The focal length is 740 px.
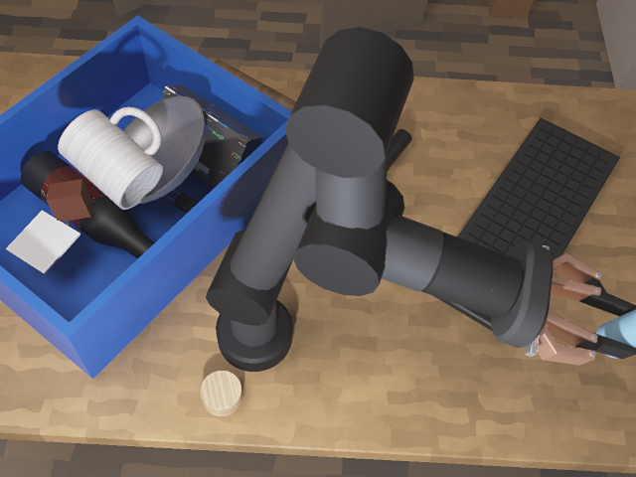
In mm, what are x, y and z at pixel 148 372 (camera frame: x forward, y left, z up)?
(894, 206, -162)

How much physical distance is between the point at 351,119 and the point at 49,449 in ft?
4.449

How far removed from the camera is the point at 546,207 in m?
1.027

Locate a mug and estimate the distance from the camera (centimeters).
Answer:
[113, 155], 86.7 centimeters

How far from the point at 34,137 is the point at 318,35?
1419 mm

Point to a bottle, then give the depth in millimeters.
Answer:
(103, 211), 940 millimeters

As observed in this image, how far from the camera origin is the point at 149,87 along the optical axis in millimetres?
1134

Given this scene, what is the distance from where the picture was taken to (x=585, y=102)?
45.60 inches

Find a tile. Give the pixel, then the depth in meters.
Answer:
(43, 241), 0.906 meters

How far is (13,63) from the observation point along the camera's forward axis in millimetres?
1154

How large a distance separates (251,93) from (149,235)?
234 millimetres

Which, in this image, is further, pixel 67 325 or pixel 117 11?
pixel 117 11

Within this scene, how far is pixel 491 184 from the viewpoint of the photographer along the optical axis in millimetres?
1066

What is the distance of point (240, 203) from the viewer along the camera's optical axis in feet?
3.123

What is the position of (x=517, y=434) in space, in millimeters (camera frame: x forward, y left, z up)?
(871, -236, -232)

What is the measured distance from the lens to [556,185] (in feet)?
3.439

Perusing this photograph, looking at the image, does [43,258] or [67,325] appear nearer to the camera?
[67,325]

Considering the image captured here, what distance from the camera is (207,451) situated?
1.584 meters

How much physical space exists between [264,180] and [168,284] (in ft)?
0.613

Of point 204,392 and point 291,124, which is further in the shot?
point 204,392

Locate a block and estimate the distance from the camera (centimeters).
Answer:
(70, 200), 89.9 centimeters
